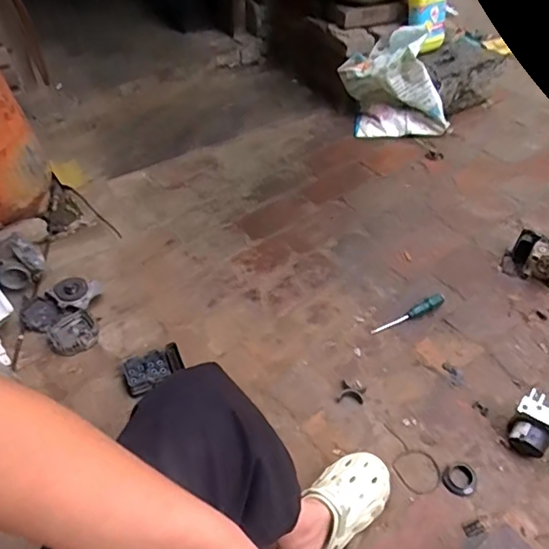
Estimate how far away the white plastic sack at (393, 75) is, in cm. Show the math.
Opposite edges: (401, 26), (427, 136)
Actual size across the line of sight ≈ 34.7 cm
Apparent size = √((427 - 401)² + (136 - 26)²) = 113 px
Focal length ≈ 530 px
Depth = focal length · actual size / apparent size = 530 · 34.7 / 113 = 162.8 cm
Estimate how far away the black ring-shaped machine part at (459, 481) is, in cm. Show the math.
Opposite edges: (441, 479), (477, 479)
Actual size across the line of sight ≈ 6.4 cm
Apparent size = 477 - 441 = 36 px
Depth = focal length · actual size / apparent size = 530 · 6.4 / 36 = 94.2 cm
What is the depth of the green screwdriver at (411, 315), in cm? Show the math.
Opposite edges: (372, 334), (443, 296)
Actual size across the line of sight ≈ 18.3 cm
Apparent size = √((443 - 372)² + (334 - 296)²) = 81 px
Depth = focal length · actual size / apparent size = 530 · 18.3 / 81 = 119.7 cm
